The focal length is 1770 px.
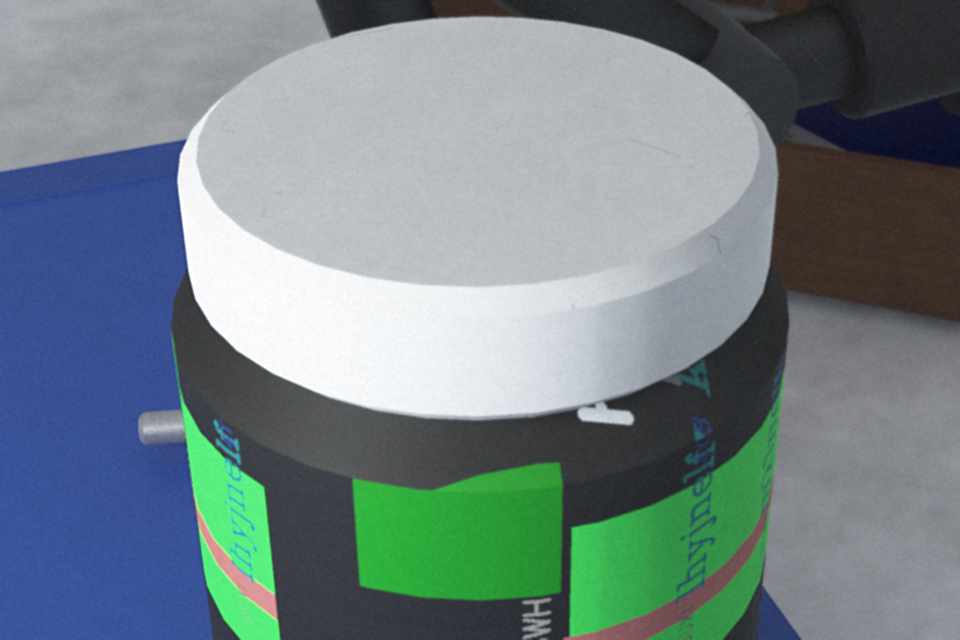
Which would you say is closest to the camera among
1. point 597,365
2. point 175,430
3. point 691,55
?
point 597,365

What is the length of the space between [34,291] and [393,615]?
0.230 m

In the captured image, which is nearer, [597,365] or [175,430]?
[597,365]

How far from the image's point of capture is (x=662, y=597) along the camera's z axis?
182 mm

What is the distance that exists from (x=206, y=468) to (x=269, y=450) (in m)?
0.016

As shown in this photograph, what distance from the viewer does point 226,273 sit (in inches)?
6.69

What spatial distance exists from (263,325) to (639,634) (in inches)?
2.01

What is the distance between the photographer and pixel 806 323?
1312 mm

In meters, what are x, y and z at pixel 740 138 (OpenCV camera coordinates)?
(0.027, -0.019, 0.182)

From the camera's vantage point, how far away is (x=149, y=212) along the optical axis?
0.414m

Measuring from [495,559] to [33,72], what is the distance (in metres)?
1.583

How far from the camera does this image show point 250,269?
16.6cm

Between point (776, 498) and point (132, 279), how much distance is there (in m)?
0.812

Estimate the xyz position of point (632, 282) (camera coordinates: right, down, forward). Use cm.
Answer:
(1.4, -0.3, 16.2)

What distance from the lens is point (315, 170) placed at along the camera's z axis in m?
0.177

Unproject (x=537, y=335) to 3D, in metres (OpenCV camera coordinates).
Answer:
(0.005, 0.001, 0.160)

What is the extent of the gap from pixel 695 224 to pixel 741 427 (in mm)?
23

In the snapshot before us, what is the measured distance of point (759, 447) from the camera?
185 millimetres

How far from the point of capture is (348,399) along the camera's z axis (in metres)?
0.167

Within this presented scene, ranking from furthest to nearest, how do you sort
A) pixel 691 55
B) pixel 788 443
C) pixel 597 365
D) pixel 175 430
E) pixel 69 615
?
pixel 788 443 → pixel 691 55 → pixel 175 430 → pixel 69 615 → pixel 597 365

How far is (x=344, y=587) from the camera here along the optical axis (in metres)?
0.178

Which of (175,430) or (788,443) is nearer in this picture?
(175,430)

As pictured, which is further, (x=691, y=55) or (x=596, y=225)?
(x=691, y=55)
